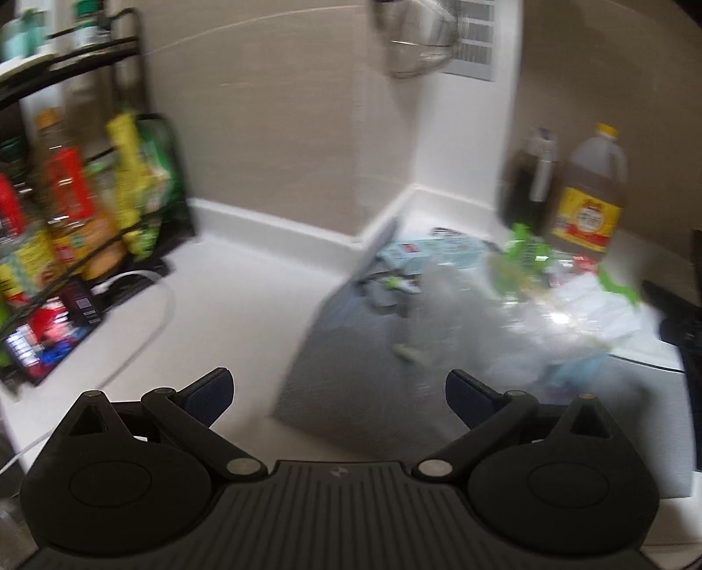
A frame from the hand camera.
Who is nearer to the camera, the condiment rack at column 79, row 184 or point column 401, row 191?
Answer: The condiment rack at column 79, row 184 is closer to the camera.
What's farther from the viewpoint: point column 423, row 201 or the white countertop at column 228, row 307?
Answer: That would be point column 423, row 201.
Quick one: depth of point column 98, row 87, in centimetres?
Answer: Looks like 36.4 centimetres.
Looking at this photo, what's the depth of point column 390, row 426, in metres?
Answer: Its depth is about 0.275 metres.
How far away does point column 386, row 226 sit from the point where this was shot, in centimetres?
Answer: Close to 44.0 centimetres.
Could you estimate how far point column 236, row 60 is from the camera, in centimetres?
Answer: That's 30.7 centimetres.
